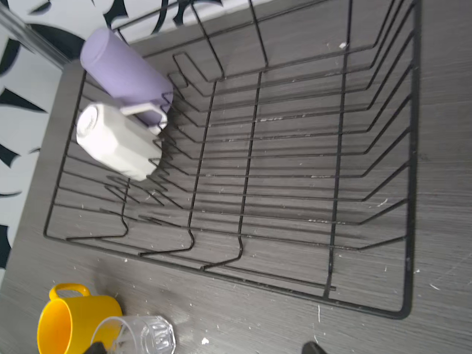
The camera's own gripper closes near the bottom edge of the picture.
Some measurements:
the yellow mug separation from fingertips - 0.31 meters
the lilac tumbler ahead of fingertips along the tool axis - 0.32 meters
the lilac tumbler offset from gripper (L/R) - left by 0.12 meters
